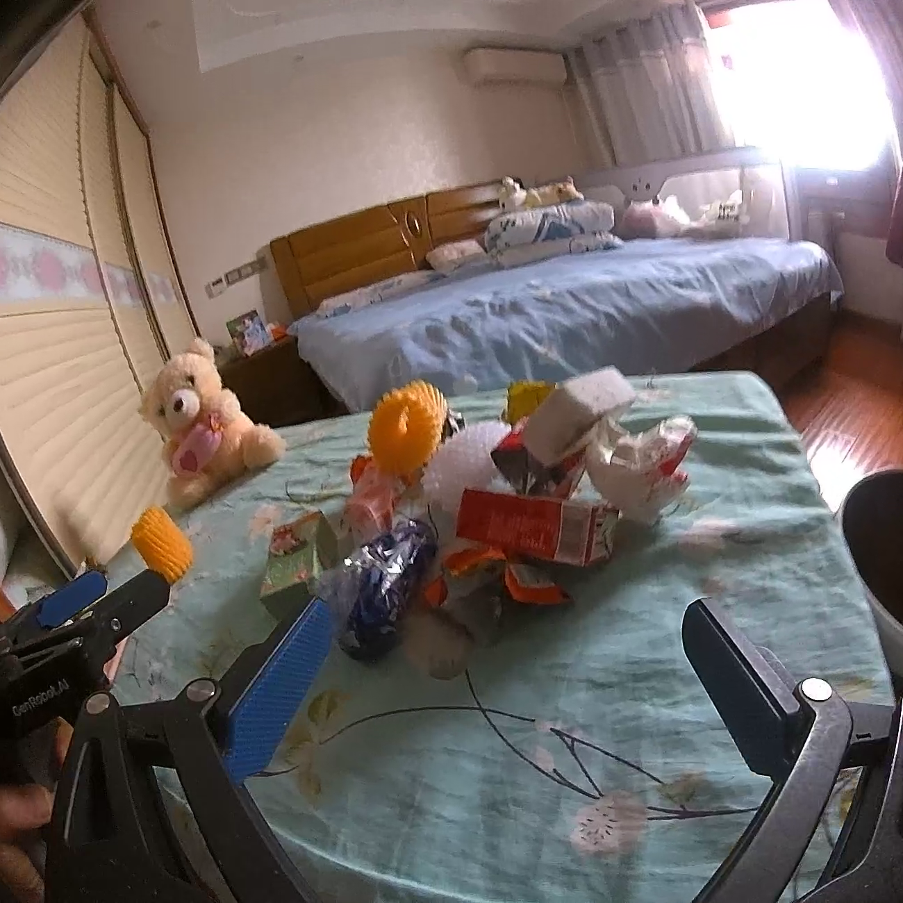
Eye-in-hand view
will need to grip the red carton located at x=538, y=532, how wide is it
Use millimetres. 32 millimetres
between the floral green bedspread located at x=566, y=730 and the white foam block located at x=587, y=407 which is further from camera the white foam block
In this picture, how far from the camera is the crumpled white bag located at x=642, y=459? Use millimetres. 223 millimetres
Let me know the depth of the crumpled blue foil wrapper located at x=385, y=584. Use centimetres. 22.3 centimetres
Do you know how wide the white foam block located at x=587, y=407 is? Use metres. 0.030 metres
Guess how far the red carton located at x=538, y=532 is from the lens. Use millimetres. 216 millimetres
